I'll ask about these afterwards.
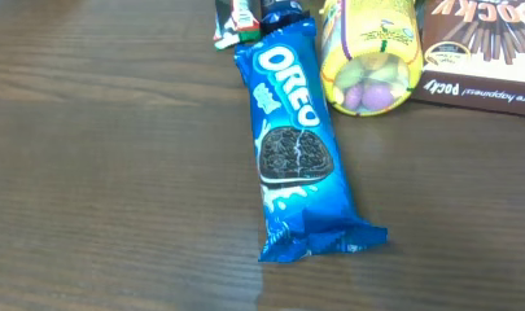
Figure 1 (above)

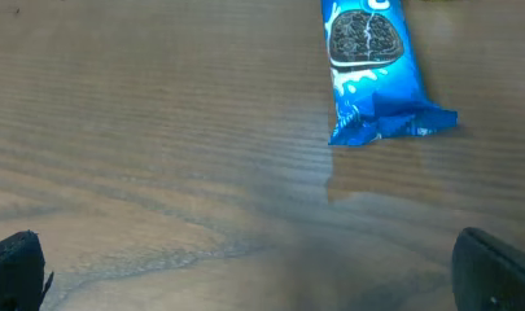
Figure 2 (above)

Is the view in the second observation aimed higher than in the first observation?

No.

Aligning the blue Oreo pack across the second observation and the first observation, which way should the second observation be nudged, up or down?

Down.

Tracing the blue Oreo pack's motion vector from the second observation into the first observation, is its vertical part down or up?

Down.

